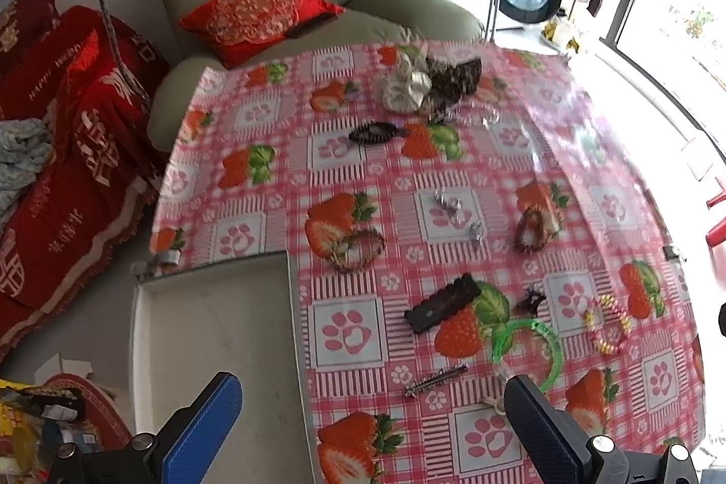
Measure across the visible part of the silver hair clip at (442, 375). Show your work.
Actual size ≈ 6.5 cm
Endpoints: (404, 393), (466, 365)
Size in the image = √((466 - 404)² + (393 - 365)²) = 68 px
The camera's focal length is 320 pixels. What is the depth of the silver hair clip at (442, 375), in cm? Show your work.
Distance from the camera = focal length · actual size / size in the image = 320 · 6.5 / 68 = 30.6 cm
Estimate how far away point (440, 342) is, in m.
0.30
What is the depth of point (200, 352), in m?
0.31
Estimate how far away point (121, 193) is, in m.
0.76
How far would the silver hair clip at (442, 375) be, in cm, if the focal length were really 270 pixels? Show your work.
Distance from the camera = focal length · actual size / size in the image = 270 · 6.5 / 68 = 25.8 cm
